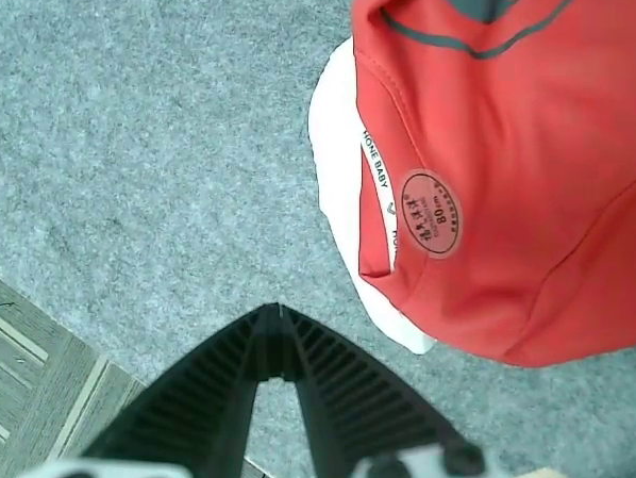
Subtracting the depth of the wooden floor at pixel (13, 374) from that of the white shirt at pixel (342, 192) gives -88 cm.
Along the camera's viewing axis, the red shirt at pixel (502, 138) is 21 cm out.
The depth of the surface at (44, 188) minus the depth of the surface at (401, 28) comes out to 9 cm.
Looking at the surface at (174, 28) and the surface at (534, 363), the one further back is the surface at (174, 28).
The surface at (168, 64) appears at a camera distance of 28 cm.
